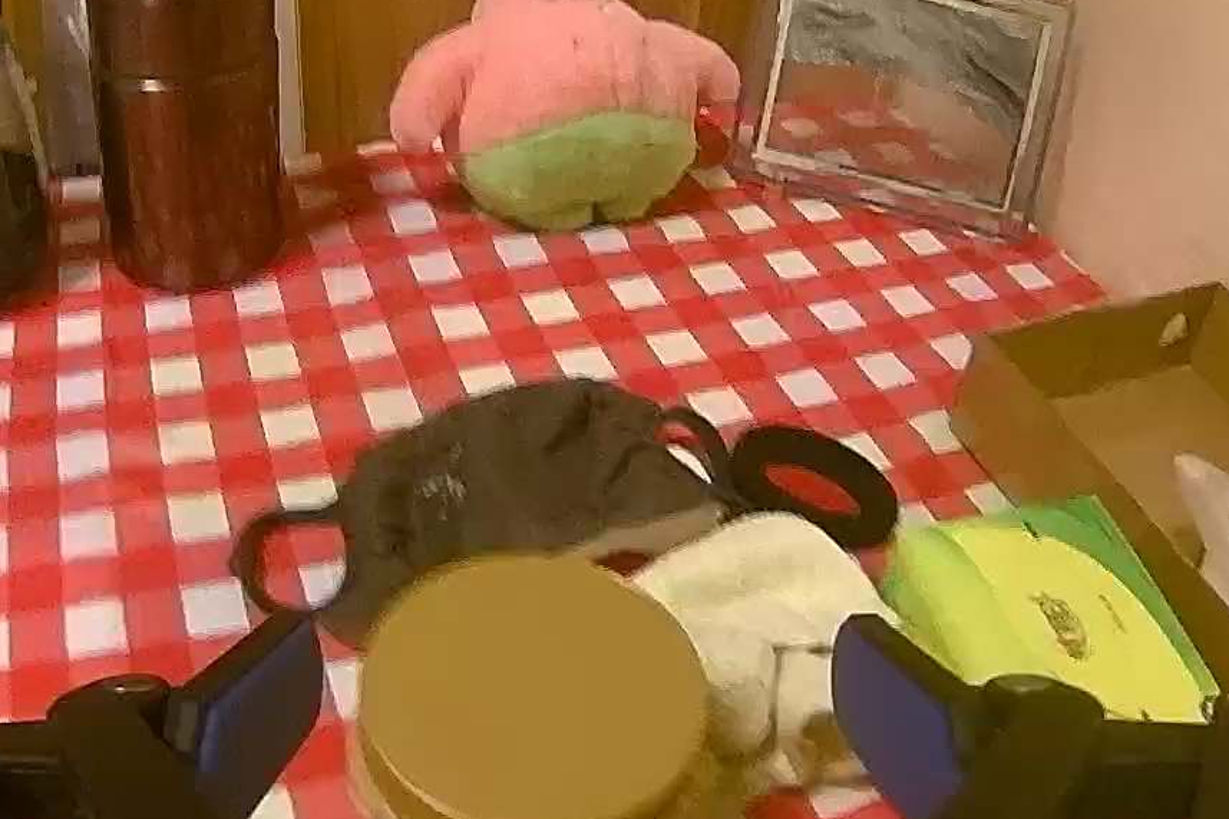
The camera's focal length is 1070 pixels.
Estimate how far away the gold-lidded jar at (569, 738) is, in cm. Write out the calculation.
Actual size: about 8.9 cm
Opposite edges: (355, 733), (704, 742)
Size in the image = sqrt((704 - 355)^2 + (742 - 733)^2) = 349 px
Distance from the camera = focal length * actual size / size in the image = 1070 * 8.9 / 349 = 27.3 cm
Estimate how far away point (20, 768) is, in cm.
8.1
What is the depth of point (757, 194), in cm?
74.9
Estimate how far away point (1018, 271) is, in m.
0.70
